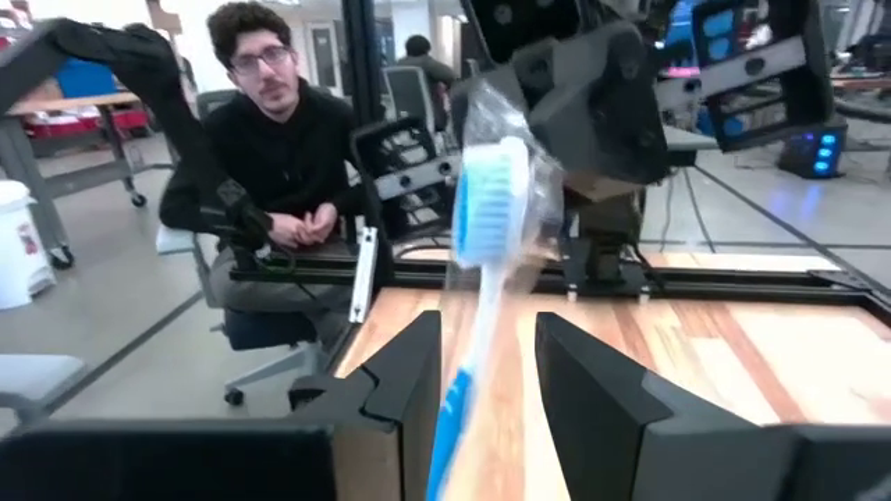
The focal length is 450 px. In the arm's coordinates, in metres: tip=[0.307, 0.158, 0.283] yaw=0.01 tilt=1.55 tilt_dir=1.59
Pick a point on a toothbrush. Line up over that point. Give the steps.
Toothbrush: pixel (487, 196)
Where the gripper would land: (489, 330)
Error right in the picture ~ 0.000 m
Error up in the picture ~ 0.004 m
Picture right, in the arm's axes = (cos(yaw), sin(yaw)) = (cos(0.01), sin(0.01)) = (1.000, 0.010)
Picture up, in the arm's axes = (-sin(yaw), cos(yaw)) = (-0.010, 1.000)
Move = error right * picture right + error up * picture up = 0.000 * (1.000, 0.010) + 0.004 * (-0.010, 1.000) = (0.000, 0.004) m
Goal = tip + move = (0.307, 0.158) + (0.000, 0.004) = (0.307, 0.162) m
Distance to move = sqrt(0.000**2 + 0.004**2) = 0.004 m
Lined up to begin with (within 0.02 m)? 0.004 < 0.02, so yes
